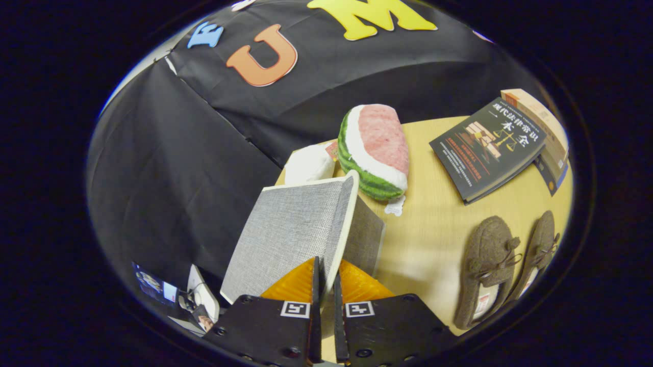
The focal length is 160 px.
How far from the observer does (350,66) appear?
1.286 ft

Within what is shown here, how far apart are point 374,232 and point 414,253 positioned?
0.297 ft

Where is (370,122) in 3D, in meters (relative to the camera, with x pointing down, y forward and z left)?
(-0.156, 0.314, -0.083)

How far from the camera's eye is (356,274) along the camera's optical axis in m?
0.105

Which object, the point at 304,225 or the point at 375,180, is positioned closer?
the point at 304,225

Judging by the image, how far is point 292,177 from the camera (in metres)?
0.408

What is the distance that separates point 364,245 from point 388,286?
0.115 m

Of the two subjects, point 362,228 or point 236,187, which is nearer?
point 362,228

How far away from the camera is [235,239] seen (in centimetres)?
81.4

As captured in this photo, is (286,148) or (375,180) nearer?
(375,180)

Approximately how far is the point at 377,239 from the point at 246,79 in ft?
2.685

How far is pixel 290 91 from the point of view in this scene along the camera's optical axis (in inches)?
20.75

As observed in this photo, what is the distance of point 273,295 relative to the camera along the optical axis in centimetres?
7.4

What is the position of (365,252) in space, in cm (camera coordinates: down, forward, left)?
(10.9, 21.5, -4.9)

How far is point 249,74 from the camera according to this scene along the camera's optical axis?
1.521ft

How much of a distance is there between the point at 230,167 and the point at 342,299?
3.005ft

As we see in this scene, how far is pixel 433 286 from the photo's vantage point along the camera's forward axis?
17.3 centimetres
